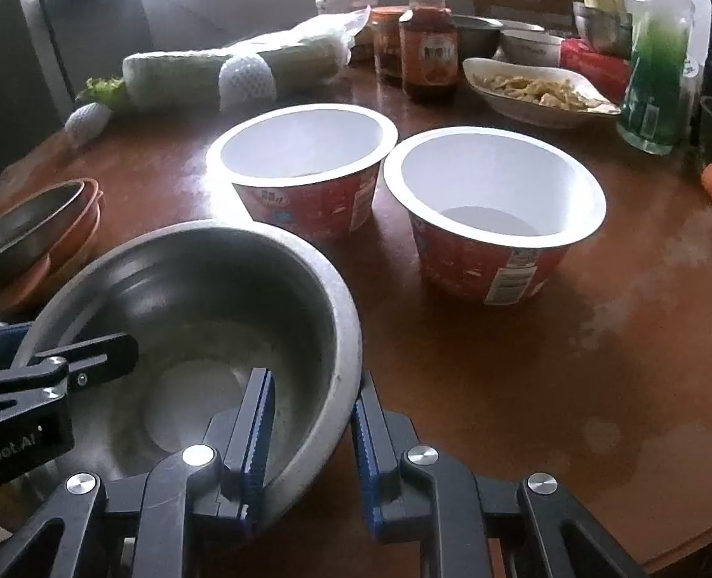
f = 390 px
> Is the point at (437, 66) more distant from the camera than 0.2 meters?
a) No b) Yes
b
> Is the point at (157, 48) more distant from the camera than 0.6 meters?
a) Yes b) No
a
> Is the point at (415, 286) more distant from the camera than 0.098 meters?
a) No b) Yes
b
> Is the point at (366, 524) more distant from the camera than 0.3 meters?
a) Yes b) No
b
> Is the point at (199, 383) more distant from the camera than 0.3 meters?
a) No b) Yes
a
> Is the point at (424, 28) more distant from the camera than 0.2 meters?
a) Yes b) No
a
